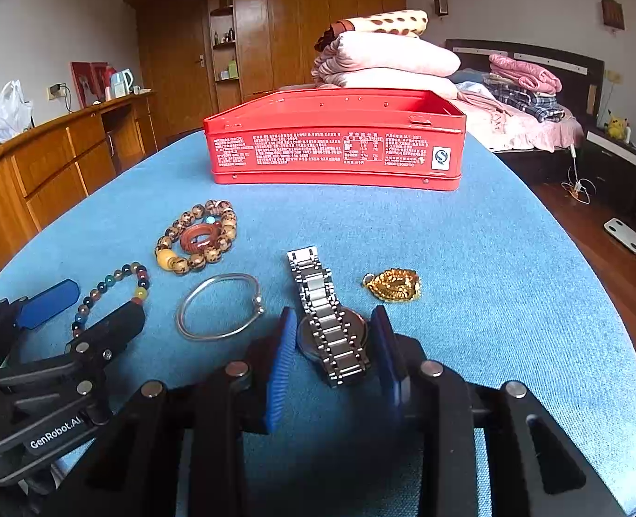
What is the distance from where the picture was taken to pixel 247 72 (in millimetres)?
2796

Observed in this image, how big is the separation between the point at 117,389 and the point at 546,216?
0.324 m

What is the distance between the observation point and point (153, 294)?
0.503 ft

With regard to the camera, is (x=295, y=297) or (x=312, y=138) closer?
(x=295, y=297)

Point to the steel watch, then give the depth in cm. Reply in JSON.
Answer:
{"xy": [328, 319], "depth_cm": 12.2}

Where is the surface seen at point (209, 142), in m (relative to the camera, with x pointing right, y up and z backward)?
(-0.108, 0.113, -0.252)

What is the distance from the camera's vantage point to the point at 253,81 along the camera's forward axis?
9.460ft

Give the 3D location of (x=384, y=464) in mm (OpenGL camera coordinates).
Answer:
(21, -70, -77)

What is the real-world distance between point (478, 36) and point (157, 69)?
3.928 m

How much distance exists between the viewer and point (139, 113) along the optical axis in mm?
1615

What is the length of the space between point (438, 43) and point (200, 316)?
3814mm

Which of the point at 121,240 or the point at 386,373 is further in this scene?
the point at 121,240

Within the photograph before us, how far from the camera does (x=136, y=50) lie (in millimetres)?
2421

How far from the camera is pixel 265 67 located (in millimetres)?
2813

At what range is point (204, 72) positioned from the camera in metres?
3.013

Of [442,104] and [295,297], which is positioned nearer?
[295,297]

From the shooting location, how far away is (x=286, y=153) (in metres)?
0.243

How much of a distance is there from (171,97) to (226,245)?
4.104 metres
